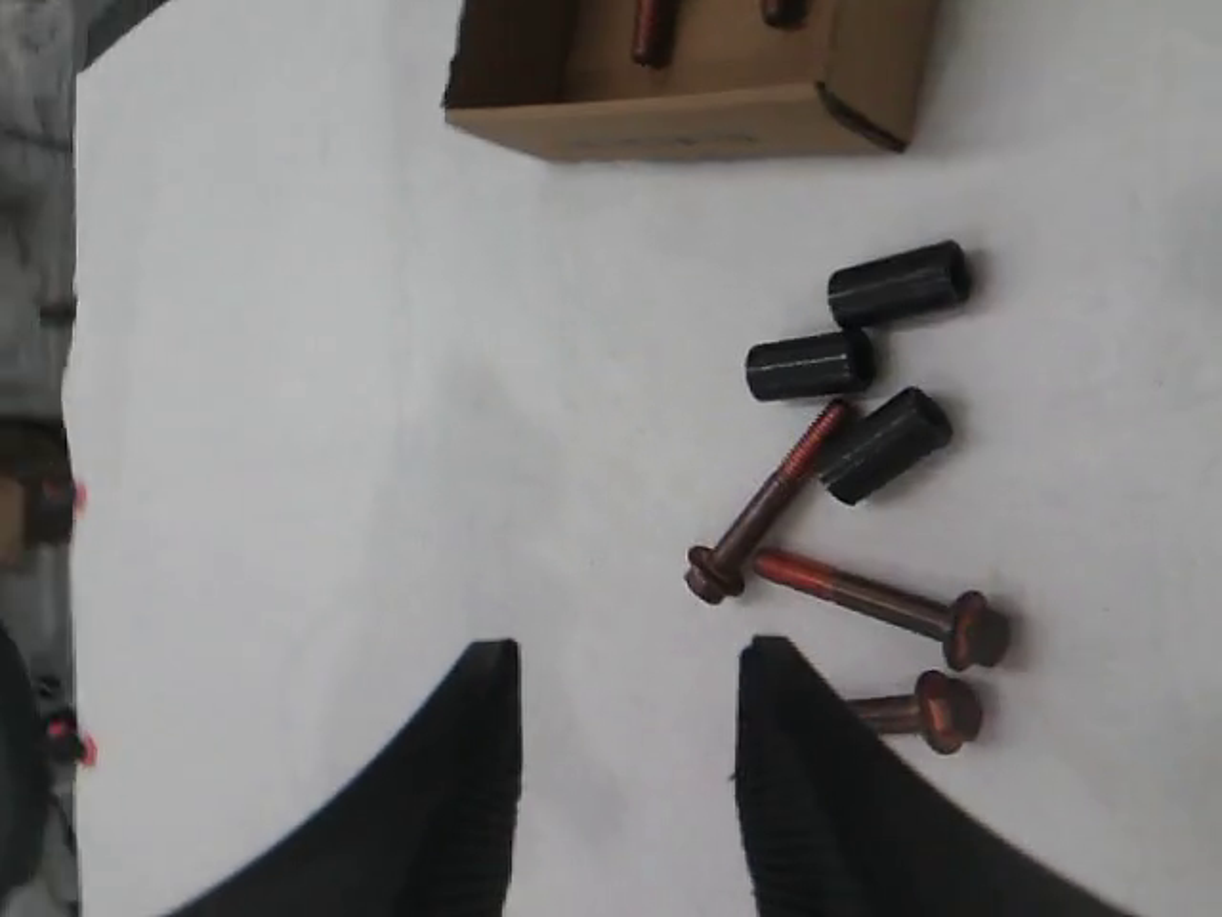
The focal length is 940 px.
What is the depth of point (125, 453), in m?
0.62
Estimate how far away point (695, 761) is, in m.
0.09
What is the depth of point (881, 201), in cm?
27.4
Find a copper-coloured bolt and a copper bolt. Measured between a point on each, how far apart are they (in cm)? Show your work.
Copper-coloured bolt: at (940, 711), depth ~ 23.8 cm
Copper bolt: at (646, 56), depth ~ 32.5 cm
Difference across the image ~ 21.0 cm
Depth difference = 32.5 - 23.8 = 8.7 cm
Straight-line distance = sqrt(difference across the image**2 + depth difference**2) = sqrt(21.0**2 + 8.7**2) = 22.7 cm
